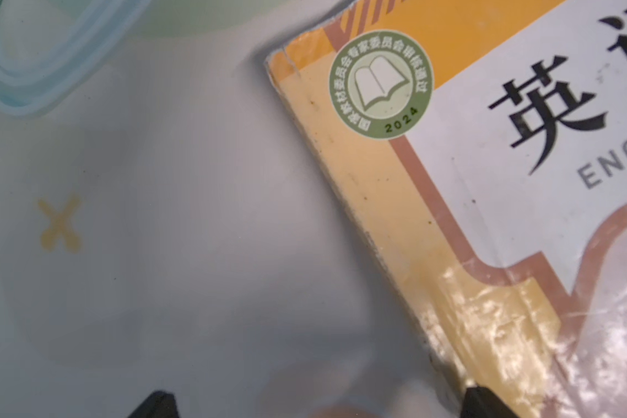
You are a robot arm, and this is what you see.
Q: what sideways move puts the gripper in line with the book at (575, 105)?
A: Right by 0.067m.
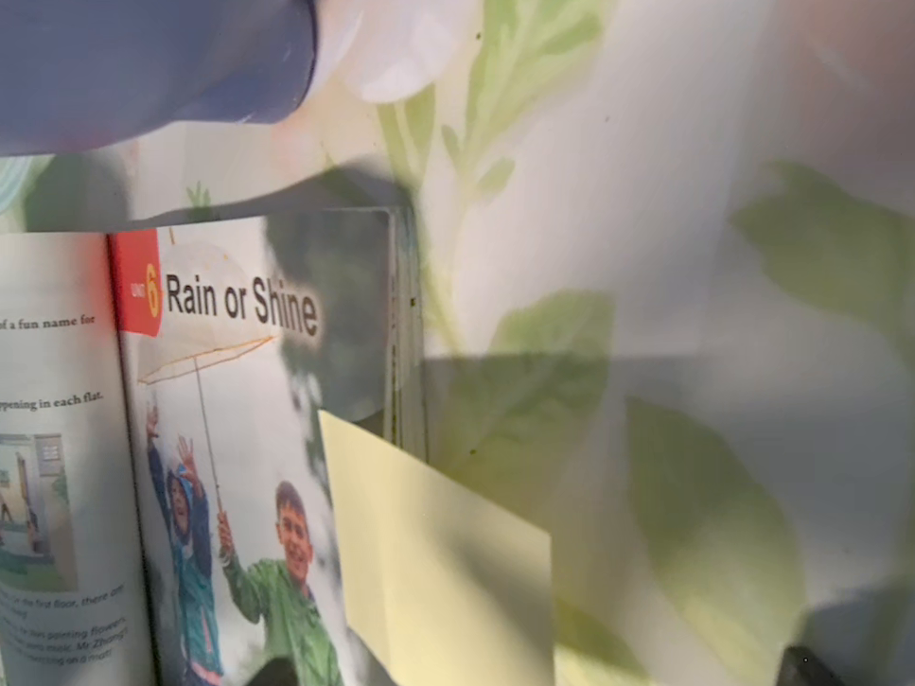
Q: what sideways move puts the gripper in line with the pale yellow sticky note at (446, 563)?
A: Left by 0.014m.
